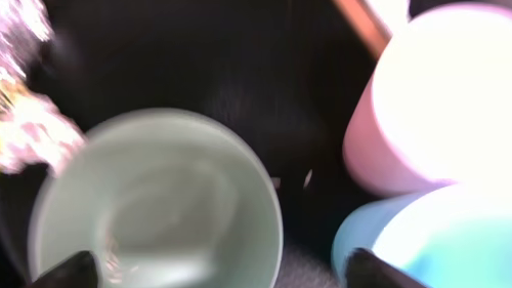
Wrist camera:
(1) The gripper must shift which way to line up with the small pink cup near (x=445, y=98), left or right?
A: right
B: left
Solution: A
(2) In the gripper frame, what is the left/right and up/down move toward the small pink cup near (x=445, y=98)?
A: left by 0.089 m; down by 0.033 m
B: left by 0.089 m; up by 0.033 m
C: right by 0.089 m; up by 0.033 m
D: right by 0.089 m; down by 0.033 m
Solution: C
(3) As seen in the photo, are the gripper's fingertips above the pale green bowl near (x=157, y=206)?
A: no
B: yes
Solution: A
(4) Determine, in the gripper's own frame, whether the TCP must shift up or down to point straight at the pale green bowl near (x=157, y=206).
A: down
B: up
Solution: A
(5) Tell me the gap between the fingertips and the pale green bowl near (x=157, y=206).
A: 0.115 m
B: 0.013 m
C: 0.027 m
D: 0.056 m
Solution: A
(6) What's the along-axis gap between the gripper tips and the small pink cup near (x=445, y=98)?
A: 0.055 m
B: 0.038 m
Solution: A
